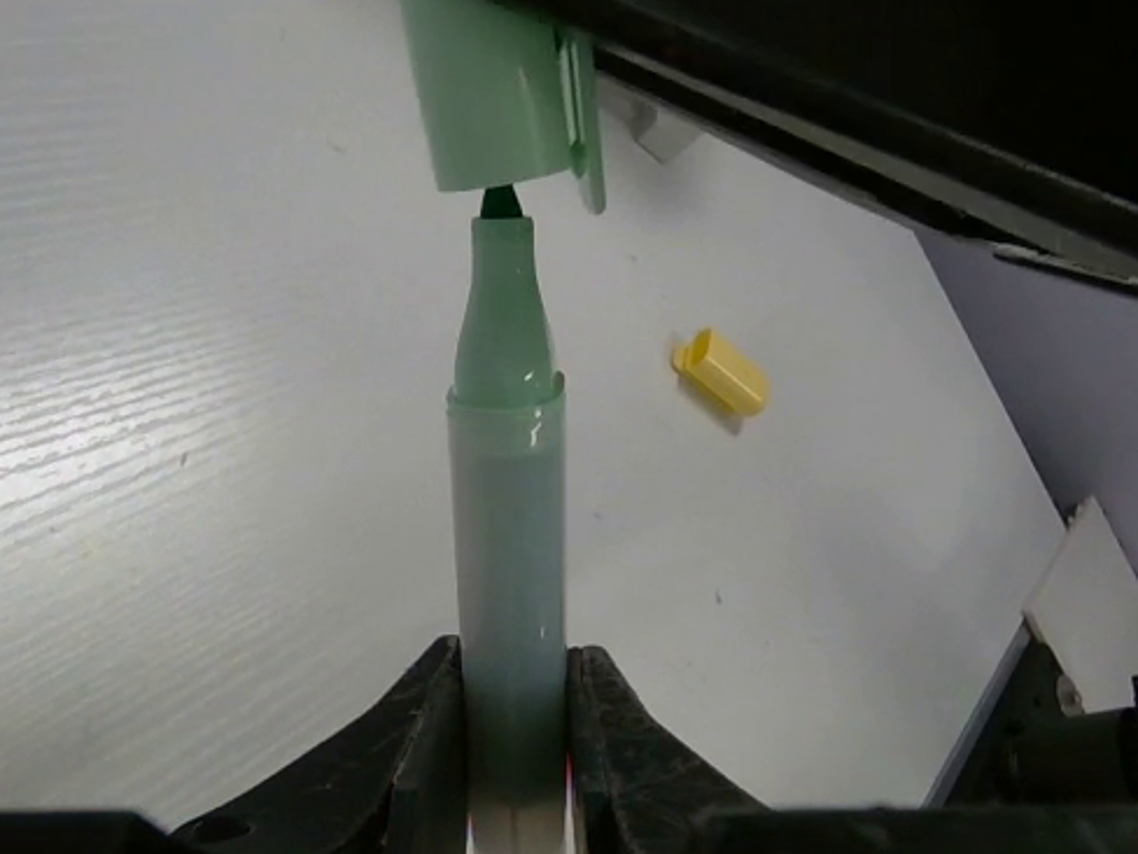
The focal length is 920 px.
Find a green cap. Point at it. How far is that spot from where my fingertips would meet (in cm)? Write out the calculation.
Where the fingertips would meet: pixel (521, 659), depth ≈ 14.9 cm
Green cap: pixel (495, 68), depth ≈ 8.4 cm
Ahead = object depth − fingertip depth = 8.4 − 14.9 = -6.5 cm
Right of the fingertips ≈ 0.0 cm
Down from the fingertips ≈ -6.2 cm
Total distance = √(ahead² + right² + down²) = √((-6.5)² + 0.0² + (-6.2)²) = 9.0 cm
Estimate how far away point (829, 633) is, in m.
0.408
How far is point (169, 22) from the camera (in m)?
0.275
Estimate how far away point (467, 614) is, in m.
0.113
